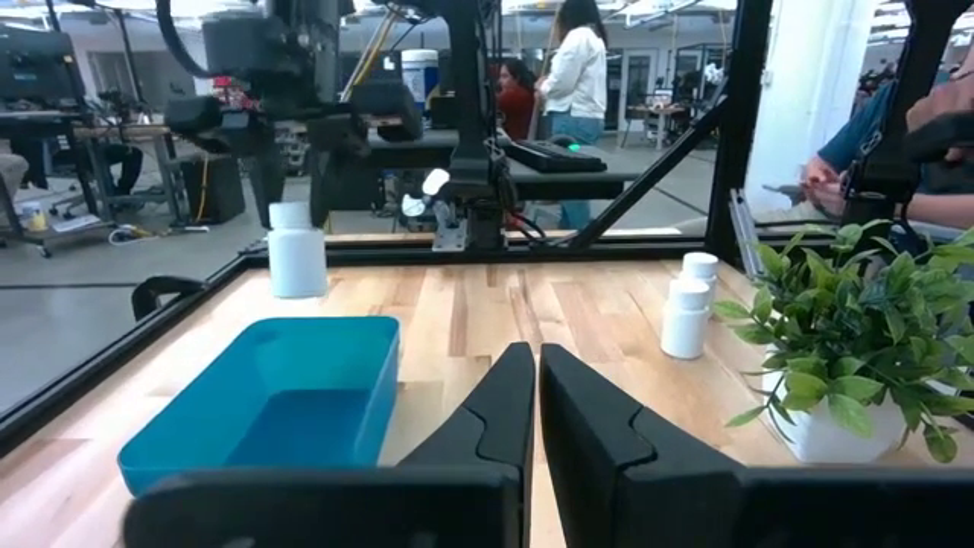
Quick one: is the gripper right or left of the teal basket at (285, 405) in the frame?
right
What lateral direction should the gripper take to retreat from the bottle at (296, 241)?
right
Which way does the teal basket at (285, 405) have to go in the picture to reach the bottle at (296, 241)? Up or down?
up
